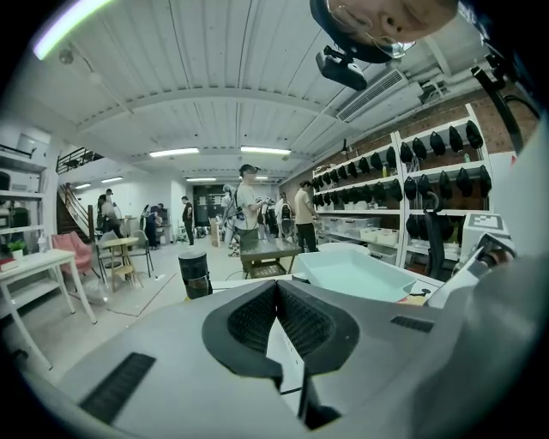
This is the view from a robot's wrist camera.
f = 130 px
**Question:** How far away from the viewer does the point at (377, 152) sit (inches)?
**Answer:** 58.6

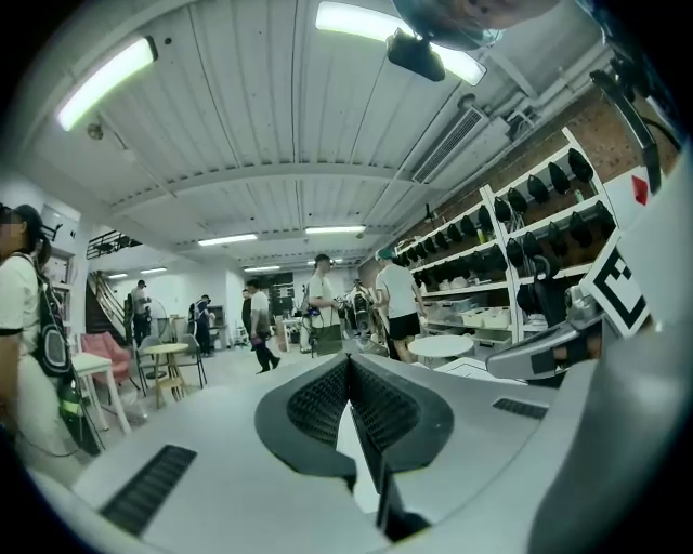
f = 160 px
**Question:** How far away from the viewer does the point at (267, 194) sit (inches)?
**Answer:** 100.1

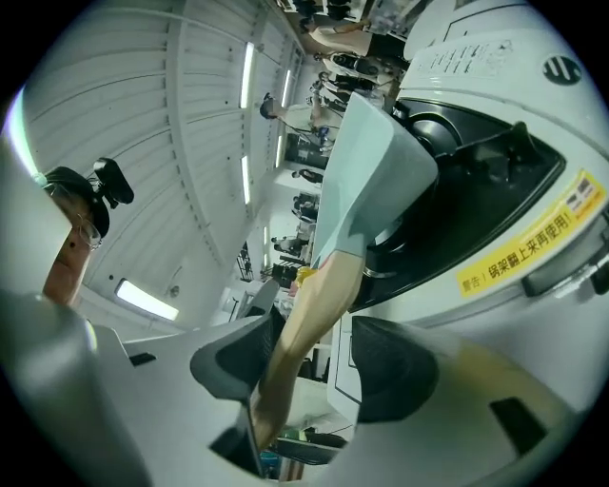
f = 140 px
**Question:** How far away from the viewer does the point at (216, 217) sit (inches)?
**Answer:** 125.2

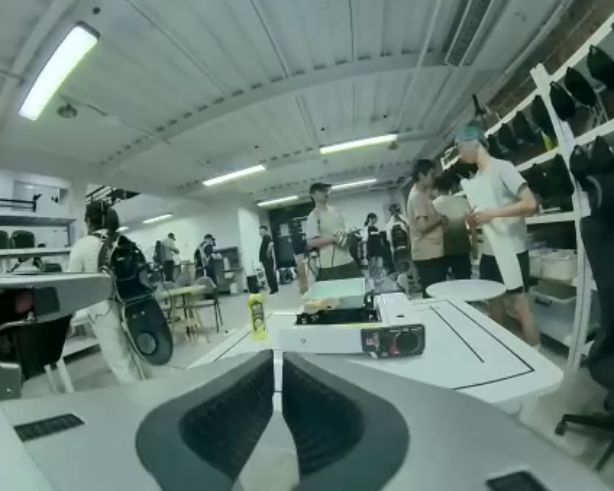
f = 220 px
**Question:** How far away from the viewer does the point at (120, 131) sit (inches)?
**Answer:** 86.3

